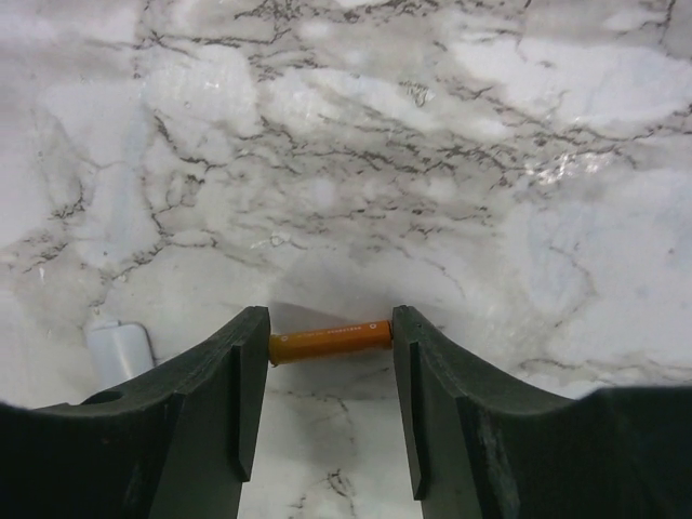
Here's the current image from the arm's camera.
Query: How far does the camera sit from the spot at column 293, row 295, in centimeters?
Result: 15.8 centimeters.
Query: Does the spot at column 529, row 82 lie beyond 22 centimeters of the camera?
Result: Nope.
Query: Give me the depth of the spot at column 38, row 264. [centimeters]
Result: 17.0 centimeters.
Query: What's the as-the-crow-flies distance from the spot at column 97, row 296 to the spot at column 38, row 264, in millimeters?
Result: 28 millimeters.
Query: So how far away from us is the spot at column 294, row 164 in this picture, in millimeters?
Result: 148 millimeters.
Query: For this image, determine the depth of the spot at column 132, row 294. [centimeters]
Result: 16.7 centimeters.
